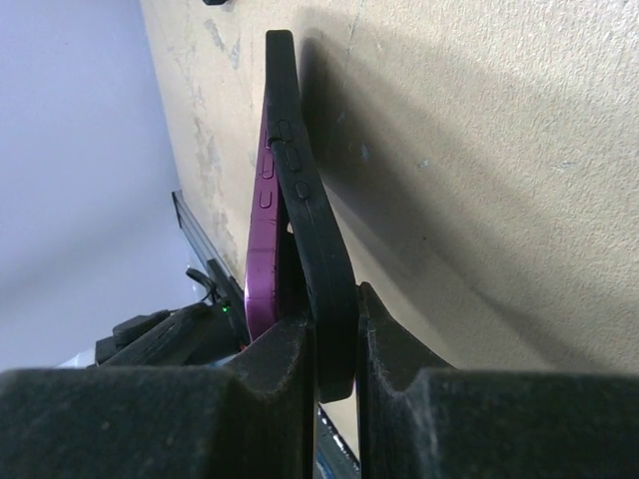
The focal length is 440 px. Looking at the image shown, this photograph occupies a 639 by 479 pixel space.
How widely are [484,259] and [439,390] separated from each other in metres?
0.111

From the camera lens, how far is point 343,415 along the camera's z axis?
1.000ft

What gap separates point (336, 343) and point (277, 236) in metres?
0.032

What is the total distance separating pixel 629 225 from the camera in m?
0.093

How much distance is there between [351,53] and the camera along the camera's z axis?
0.171 metres

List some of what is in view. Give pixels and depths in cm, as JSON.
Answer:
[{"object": "black phone case", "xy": [311, 200], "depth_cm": 11.9}, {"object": "purple phone", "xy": [263, 249], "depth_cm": 11.3}]

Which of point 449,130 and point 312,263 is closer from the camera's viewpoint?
point 312,263

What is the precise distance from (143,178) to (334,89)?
54.2cm

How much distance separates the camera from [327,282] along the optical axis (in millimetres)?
106

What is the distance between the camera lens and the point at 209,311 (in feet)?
1.560

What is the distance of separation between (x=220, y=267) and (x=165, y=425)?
52.3 centimetres

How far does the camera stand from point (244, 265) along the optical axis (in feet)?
1.446

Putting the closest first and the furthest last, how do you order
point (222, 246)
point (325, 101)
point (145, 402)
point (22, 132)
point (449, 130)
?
point (145, 402), point (449, 130), point (325, 101), point (222, 246), point (22, 132)

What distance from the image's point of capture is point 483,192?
0.130m

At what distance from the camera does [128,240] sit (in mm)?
696

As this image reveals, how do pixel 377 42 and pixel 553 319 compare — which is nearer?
pixel 553 319

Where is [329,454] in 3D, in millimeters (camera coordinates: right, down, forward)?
(9, 175, 348)

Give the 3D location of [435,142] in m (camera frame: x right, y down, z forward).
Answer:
(0.039, -0.032, 0.143)
